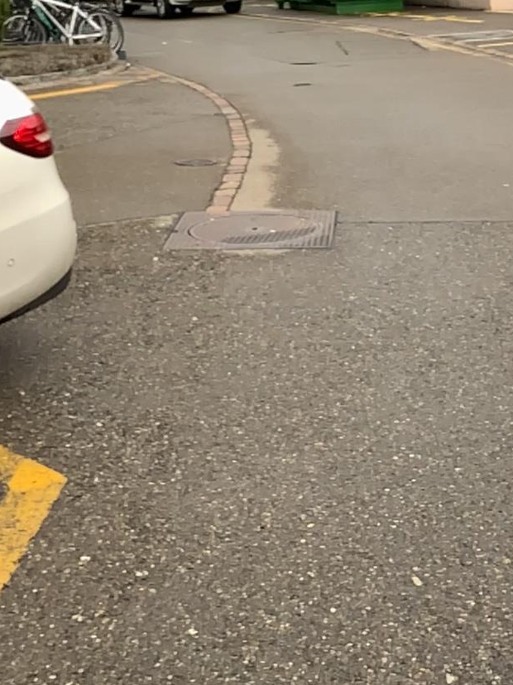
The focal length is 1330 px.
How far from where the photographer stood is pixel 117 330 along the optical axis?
4953 mm

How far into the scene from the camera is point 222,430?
162 inches

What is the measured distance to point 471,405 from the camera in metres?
4.24

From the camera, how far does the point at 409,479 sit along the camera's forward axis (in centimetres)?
375

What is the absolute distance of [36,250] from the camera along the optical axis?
173 inches

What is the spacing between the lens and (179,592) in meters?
3.21

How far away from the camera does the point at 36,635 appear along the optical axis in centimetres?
305

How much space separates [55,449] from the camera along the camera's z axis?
4.04m
